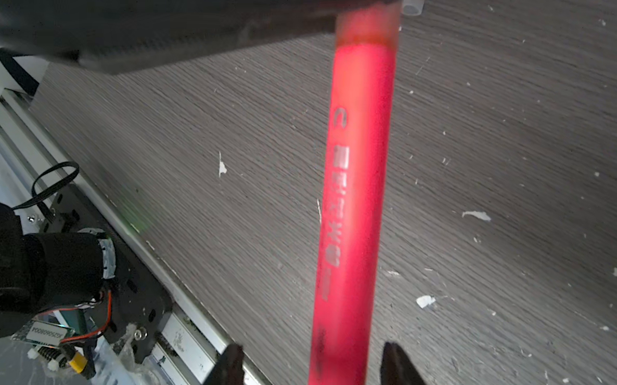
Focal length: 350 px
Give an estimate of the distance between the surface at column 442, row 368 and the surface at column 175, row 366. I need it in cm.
Roughly 21.9 cm.

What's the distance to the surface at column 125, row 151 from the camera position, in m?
Roughly 0.367 m.

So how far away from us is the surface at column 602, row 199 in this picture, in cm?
Roughly 19.0 cm.

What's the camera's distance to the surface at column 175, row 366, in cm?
Roughly 31.4 cm.

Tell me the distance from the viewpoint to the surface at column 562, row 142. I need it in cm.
Roughly 19.9 cm.

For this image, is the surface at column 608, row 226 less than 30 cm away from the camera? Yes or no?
Yes.

